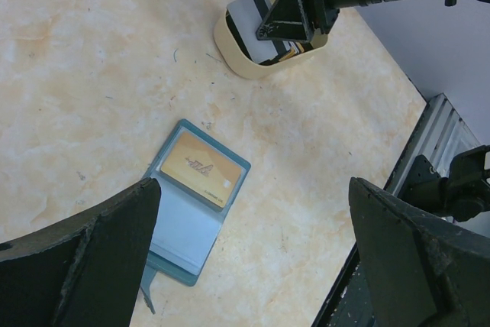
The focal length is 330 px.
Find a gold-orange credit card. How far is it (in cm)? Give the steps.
Pixel: (196, 166)
Edges: (171, 149), (233, 188)
Size in the image = √((233 - 171)² + (188 - 149)²) = 73 px
Actual size ≈ 8.6 cm
Distance = focal length · actual size / size in the image = 330 · 8.6 / 73 = 38.9 cm
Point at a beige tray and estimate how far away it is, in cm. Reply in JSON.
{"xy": [248, 70], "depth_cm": 44.9}
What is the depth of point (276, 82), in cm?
49.7
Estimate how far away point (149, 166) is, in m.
0.360
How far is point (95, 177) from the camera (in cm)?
32.9
